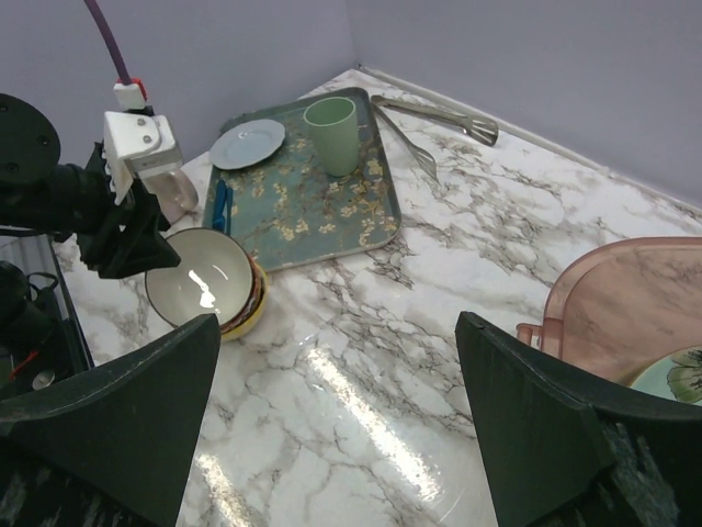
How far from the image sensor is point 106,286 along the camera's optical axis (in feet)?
2.181

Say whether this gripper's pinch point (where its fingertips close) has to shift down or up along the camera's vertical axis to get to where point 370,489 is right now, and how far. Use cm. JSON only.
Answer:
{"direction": "down", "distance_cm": 19.2}

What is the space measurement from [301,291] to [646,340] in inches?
15.79

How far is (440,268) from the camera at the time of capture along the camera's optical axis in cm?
55.5

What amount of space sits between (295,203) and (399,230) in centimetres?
18.1

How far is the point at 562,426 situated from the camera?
7.4 cm

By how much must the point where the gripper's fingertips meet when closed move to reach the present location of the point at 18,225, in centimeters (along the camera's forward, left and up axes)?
(18.2, 25.5, 5.1)

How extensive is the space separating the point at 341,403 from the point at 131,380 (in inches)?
15.60

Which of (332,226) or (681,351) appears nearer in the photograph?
(681,351)

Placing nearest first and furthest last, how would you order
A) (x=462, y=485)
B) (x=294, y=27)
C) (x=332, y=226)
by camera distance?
(x=462, y=485) < (x=332, y=226) < (x=294, y=27)

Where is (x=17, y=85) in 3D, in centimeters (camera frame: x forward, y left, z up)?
(67.1, 53.1, 28.5)

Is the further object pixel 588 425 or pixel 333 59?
pixel 333 59

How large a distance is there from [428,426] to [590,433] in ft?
1.294

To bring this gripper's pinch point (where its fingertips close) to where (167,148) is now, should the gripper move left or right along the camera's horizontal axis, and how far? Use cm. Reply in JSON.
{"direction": "left", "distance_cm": 13.5}

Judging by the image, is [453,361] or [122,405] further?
[453,361]

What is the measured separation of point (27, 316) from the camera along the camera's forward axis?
573 mm

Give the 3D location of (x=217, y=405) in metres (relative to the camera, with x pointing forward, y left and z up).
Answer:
(0.494, 0.157, -0.161)

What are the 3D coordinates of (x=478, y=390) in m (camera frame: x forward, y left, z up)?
(0.124, -0.036, -0.036)

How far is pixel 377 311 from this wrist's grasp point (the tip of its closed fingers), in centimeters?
38.7

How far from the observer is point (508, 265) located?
0.538 metres

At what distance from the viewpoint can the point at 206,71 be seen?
0.825 m

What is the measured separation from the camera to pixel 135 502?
9.3 centimetres

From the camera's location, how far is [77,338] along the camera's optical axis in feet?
1.979

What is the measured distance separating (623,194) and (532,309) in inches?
9.08

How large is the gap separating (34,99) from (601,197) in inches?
34.75

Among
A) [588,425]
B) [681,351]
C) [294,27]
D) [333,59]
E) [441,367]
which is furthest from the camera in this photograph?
[333,59]

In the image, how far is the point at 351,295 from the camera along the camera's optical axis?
0.556 m
